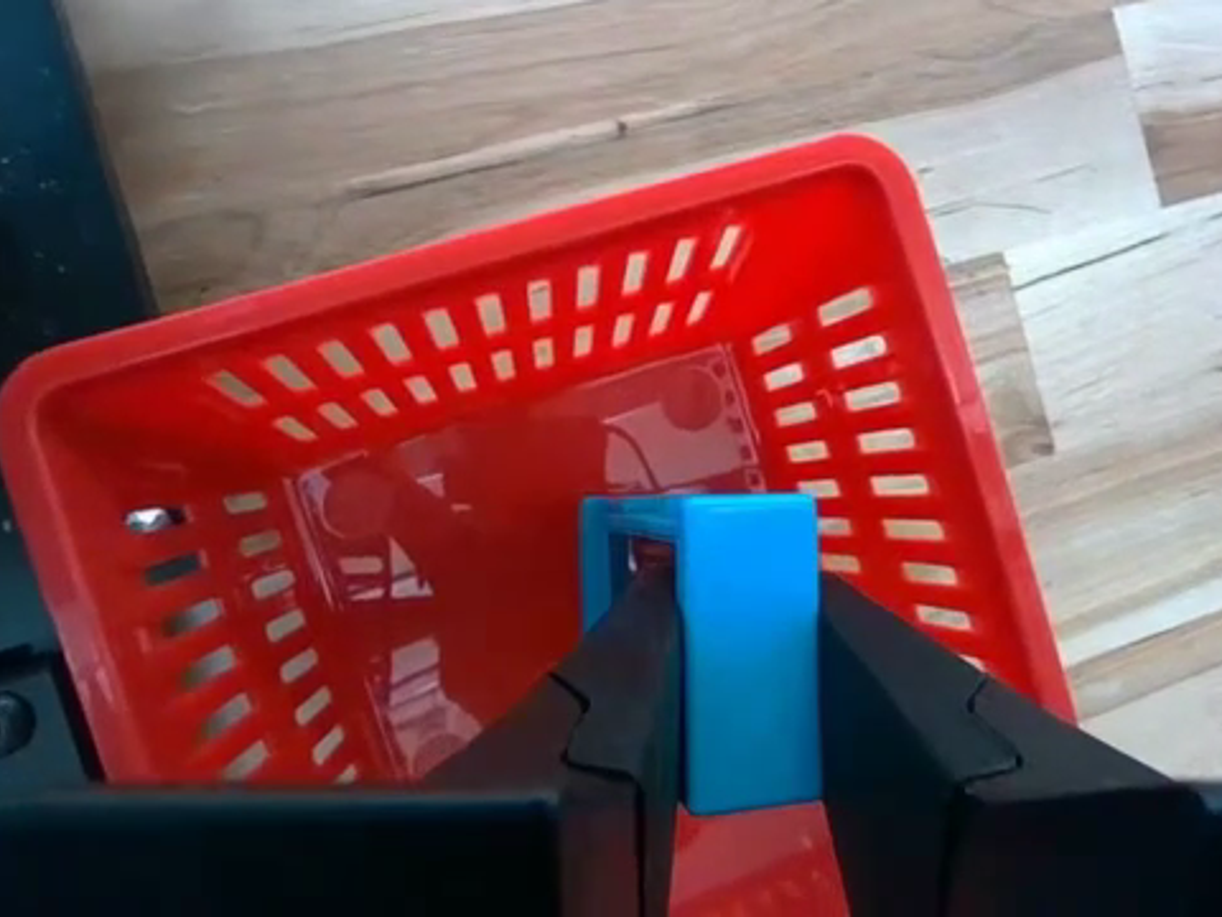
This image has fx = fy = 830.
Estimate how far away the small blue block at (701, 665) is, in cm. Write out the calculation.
True span ≈ 3.2 cm
Opposite edges: (698, 499), (705, 814)
Span in pixels = √((705 − 698)² + (814 − 499)²) = 315 px
Distance from the camera = focal length × true span / span in pixels = 830 × 3.2 / 315 = 8.4 cm
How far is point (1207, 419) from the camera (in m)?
0.179
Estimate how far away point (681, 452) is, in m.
0.159
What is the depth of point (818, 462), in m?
0.144
